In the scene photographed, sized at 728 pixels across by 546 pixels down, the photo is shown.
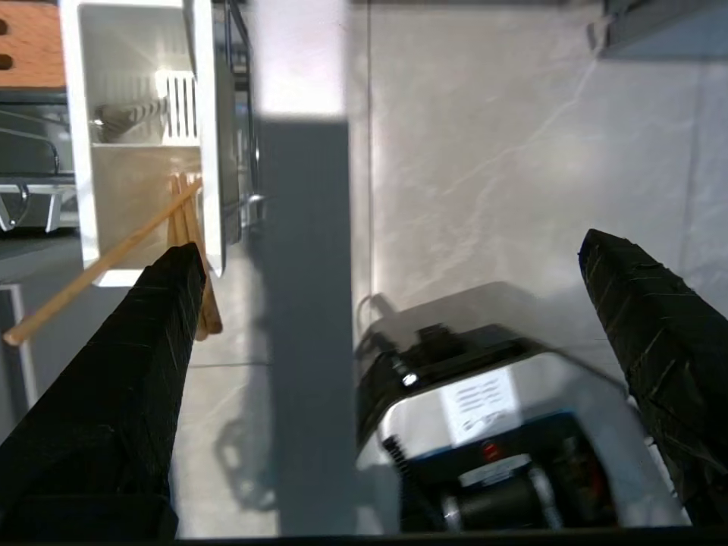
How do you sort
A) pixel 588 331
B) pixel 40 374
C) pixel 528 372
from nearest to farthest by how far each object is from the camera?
pixel 40 374
pixel 528 372
pixel 588 331

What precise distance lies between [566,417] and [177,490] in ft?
2.352

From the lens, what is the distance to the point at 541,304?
3.047 feet

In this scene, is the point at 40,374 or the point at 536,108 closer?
the point at 40,374

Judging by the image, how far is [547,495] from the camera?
0.769 m

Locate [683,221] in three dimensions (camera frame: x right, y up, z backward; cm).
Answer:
(58.8, 9.5, -92.4)

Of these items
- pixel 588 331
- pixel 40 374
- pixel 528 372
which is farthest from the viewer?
pixel 588 331

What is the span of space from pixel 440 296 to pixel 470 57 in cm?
40.7

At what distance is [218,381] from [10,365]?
49.0 cm

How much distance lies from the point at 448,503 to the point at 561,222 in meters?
0.519

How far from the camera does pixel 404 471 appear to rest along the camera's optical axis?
0.684 metres

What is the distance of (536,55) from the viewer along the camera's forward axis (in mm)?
832

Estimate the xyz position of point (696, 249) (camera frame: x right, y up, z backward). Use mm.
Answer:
(622, 44, -938)

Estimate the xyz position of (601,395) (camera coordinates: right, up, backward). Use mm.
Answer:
(337, -175, -707)

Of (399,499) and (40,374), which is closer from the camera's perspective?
(40,374)

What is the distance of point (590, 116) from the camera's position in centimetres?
86.4

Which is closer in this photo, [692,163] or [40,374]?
[40,374]

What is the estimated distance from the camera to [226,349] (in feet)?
2.873

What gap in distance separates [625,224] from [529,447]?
462 millimetres

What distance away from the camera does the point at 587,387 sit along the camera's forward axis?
0.701 m

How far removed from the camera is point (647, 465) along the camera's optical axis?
734 millimetres

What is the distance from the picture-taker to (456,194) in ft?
2.836

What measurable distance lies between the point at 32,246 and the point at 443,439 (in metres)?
0.560
